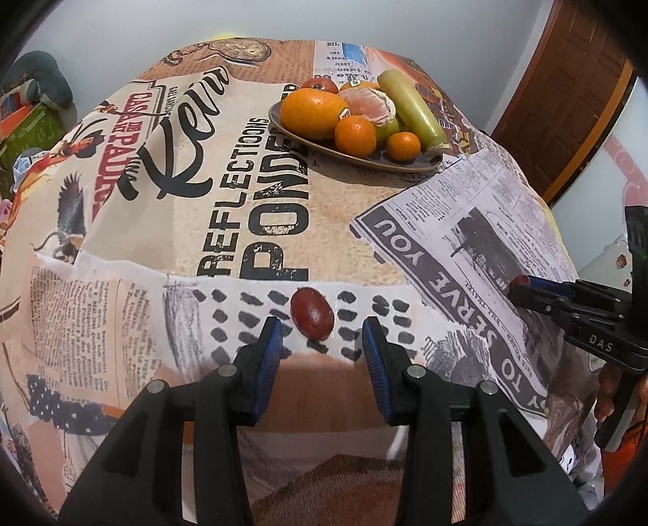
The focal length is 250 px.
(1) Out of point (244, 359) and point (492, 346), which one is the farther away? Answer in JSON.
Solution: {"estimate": "point (492, 346)"}
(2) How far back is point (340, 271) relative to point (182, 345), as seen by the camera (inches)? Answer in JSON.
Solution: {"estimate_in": 1.7}
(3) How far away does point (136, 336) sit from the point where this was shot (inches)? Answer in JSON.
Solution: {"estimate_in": 3.9}
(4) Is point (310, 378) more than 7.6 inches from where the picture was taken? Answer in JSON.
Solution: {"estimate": false}
